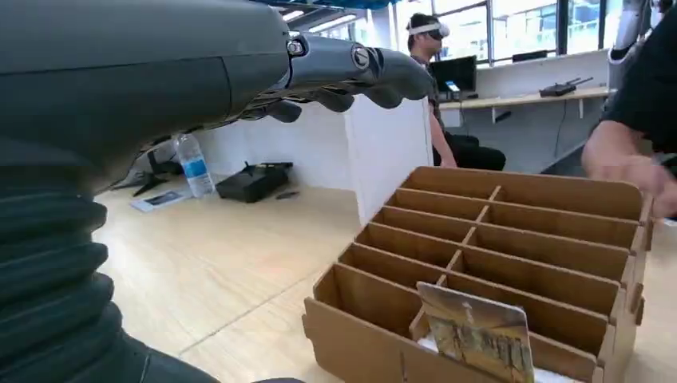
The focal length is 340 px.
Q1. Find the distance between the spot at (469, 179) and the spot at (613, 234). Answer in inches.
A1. They're about 4.6 inches apart.

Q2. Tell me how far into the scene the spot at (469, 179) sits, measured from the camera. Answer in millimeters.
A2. 317 millimeters.

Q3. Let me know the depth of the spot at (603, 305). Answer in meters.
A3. Maybe 0.201 meters.

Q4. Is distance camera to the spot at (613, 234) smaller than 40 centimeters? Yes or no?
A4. Yes.

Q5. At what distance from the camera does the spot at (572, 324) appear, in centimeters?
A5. I'd say 19.4 centimeters.

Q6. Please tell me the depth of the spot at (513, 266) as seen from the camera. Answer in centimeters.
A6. Close to 23.5 centimeters.

